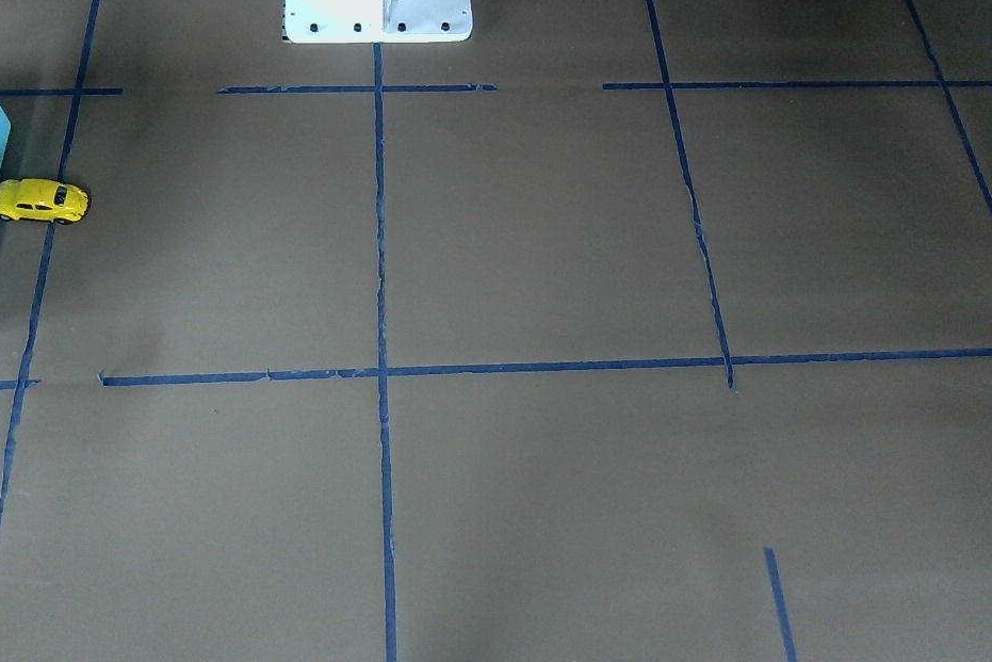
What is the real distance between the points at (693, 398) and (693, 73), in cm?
47.0
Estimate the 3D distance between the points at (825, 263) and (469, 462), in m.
0.515
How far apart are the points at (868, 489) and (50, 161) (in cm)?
103.8
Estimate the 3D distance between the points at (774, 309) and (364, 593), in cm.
57.4
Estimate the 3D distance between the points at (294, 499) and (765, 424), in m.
0.527
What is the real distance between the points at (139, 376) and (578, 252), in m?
0.533
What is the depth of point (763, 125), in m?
1.003
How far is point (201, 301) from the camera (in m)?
0.859
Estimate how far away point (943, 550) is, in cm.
77.9
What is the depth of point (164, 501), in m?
0.768
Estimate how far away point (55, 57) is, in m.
0.993
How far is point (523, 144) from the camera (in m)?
0.970
